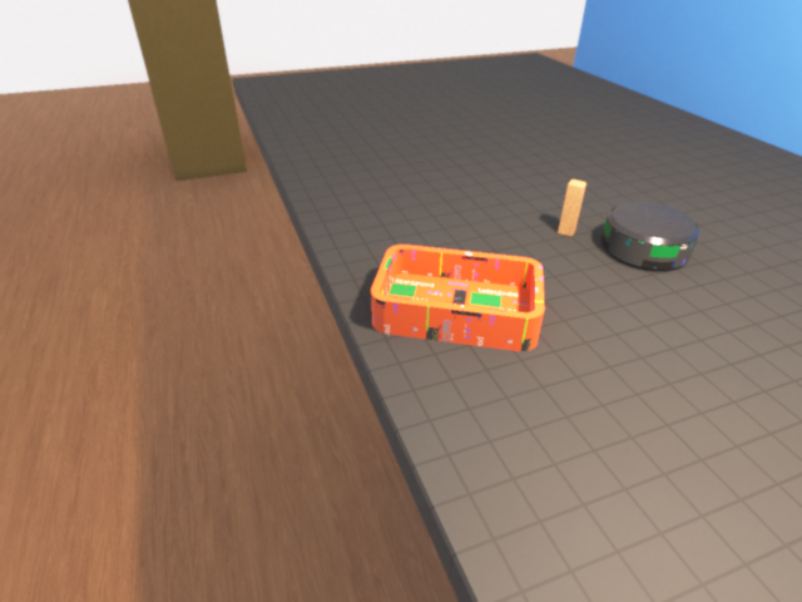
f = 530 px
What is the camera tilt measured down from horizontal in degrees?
around 37°
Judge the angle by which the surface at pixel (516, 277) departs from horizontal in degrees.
around 90°
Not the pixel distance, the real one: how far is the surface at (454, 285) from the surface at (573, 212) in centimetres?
around 16.5 cm
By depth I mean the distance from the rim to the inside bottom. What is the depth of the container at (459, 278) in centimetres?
around 2.7 cm
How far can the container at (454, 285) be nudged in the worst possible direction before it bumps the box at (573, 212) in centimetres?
around 11.7 cm
